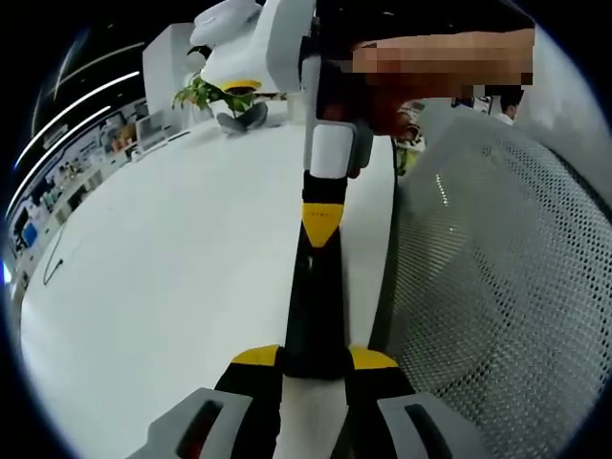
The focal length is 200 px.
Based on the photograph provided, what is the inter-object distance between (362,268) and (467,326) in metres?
0.10

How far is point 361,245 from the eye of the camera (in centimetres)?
19.1

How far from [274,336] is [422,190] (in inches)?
8.40

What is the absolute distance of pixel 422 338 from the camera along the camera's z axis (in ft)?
0.39

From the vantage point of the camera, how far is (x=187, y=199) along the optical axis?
26.5cm

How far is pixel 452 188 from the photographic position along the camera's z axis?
16.3cm

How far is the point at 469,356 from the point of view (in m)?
0.08

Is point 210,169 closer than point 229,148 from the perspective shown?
Yes

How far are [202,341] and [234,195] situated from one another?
7.88 inches

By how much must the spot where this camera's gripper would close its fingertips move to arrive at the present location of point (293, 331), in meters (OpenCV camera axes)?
(-0.013, 0.004, -0.002)

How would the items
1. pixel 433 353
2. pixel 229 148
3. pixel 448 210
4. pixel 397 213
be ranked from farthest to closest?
pixel 229 148 → pixel 397 213 → pixel 448 210 → pixel 433 353

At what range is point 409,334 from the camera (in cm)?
12.7

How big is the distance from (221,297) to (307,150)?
0.13 metres

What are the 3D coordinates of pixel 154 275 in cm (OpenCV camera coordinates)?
(-17.4, 3.2, 16.4)

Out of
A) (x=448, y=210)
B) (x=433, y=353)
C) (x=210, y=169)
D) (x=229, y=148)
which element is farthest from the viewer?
(x=229, y=148)

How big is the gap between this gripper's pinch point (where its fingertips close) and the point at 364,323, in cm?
3.9

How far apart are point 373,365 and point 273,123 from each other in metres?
0.71

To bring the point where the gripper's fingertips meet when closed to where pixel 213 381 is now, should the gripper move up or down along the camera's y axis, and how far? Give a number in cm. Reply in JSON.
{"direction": "down", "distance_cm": 4.2}

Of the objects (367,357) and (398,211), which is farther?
(398,211)

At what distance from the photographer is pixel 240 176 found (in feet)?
0.99

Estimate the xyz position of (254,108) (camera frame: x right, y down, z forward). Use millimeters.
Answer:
(-206, -459, 537)

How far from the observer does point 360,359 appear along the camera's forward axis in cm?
8.7

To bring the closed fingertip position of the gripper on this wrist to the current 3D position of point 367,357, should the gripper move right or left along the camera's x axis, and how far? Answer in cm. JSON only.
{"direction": "right", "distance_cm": 2.8}

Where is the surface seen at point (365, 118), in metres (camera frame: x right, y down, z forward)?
(0.028, -0.073, 0.097)

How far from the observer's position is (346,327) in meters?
0.14

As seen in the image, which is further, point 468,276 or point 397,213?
point 397,213

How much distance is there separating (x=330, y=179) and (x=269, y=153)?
12.46 inches
